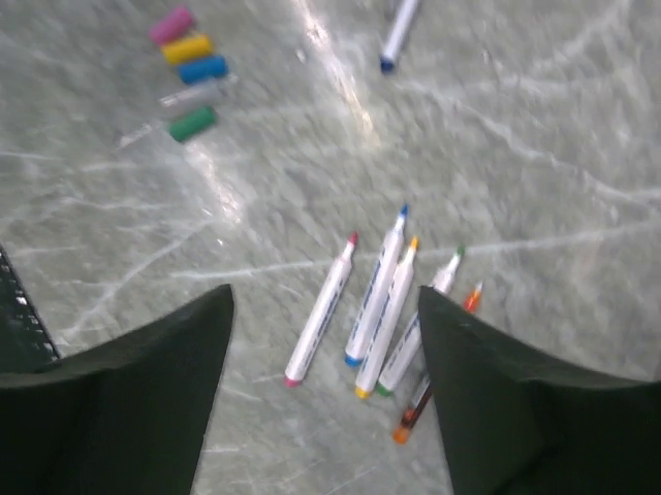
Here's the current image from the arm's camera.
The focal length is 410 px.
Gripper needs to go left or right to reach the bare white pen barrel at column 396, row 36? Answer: Right
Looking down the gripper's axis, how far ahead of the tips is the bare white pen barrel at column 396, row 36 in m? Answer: 0.187 metres
